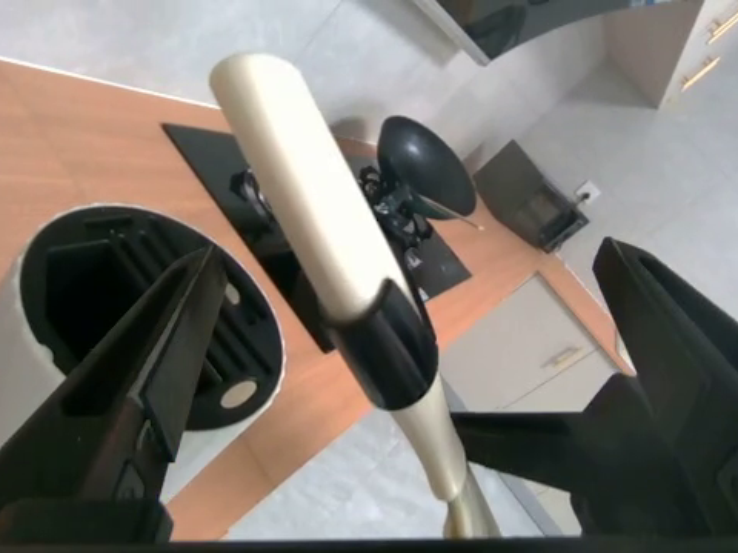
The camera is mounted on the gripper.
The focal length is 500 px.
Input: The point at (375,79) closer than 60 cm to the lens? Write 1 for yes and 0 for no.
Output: 0
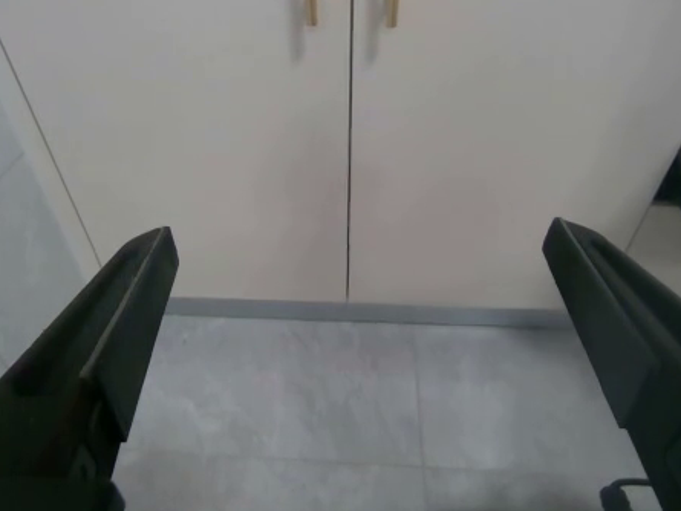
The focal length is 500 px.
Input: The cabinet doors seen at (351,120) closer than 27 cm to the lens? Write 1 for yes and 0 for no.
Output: 0
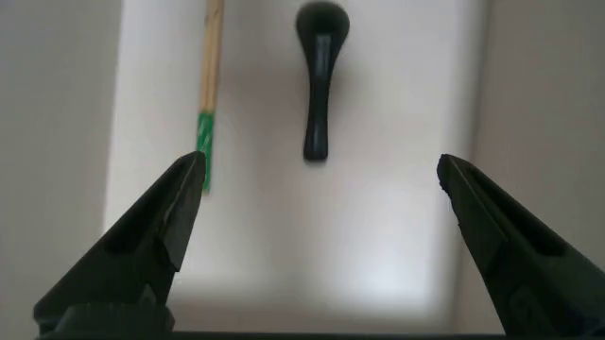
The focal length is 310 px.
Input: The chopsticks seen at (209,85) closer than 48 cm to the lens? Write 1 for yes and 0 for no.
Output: 1
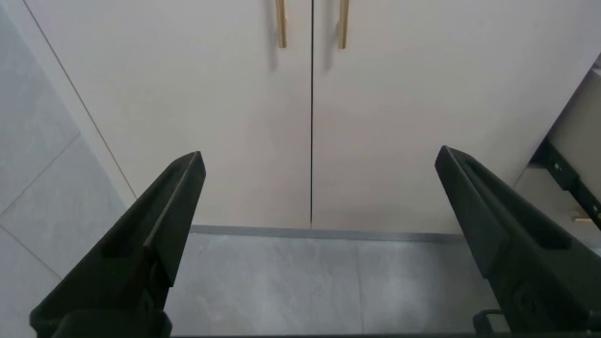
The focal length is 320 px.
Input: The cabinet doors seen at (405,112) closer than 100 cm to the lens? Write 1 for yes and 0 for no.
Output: 1
